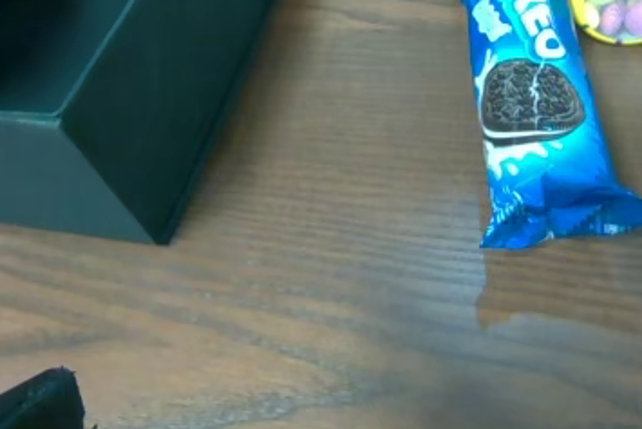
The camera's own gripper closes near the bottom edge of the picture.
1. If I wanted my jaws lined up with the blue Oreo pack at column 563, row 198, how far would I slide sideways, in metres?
0.068 right
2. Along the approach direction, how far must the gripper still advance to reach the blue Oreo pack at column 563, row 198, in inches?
4.2
